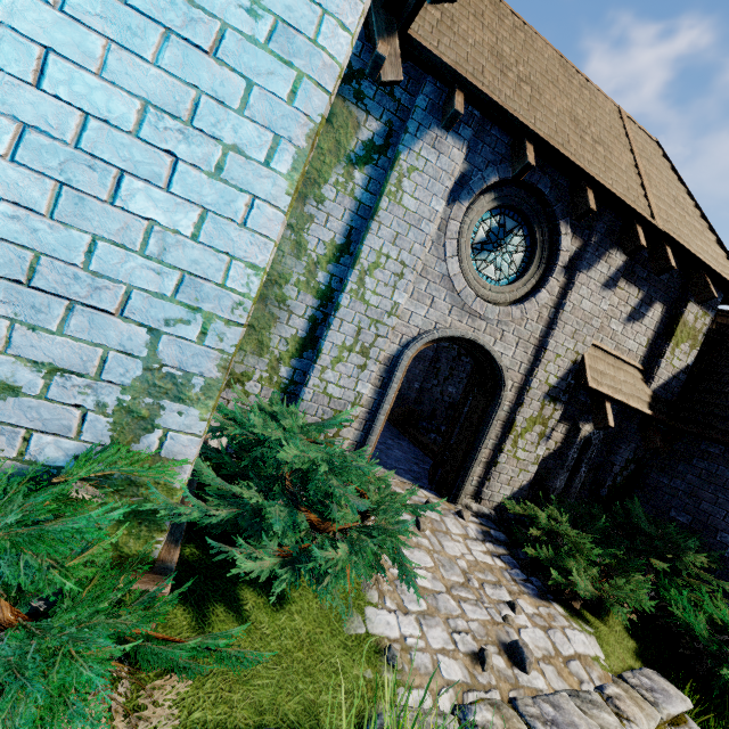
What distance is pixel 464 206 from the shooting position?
567 centimetres

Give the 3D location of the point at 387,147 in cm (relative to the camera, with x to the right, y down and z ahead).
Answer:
(34, -315, 530)

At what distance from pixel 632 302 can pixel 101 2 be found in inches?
340

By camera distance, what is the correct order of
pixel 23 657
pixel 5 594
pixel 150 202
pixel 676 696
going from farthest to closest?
pixel 676 696
pixel 150 202
pixel 5 594
pixel 23 657

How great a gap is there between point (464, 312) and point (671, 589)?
17.9ft

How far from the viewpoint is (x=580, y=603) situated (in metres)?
4.95

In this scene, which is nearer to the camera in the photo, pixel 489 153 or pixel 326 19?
pixel 326 19

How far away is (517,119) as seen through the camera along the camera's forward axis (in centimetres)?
520

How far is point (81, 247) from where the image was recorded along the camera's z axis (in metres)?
1.97

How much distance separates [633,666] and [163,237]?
23.2 feet

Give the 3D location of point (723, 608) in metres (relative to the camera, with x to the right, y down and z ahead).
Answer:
(5.12, 3.48, 5.19)

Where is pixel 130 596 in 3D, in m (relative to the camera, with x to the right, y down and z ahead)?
(-1.40, 1.38, 2.17)

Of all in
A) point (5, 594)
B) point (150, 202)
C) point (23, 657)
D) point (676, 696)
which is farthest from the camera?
point (676, 696)

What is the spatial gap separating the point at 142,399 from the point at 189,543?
1630 millimetres

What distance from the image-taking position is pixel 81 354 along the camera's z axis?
81.0 inches

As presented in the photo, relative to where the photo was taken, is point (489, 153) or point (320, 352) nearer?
point (320, 352)

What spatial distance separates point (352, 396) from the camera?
18.4 ft

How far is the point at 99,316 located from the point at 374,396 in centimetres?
420

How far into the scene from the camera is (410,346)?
18.9 feet

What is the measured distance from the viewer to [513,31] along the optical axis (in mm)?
6641

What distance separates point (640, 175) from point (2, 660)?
32.3 feet

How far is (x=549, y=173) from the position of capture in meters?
6.07

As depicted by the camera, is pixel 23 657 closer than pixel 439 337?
Yes
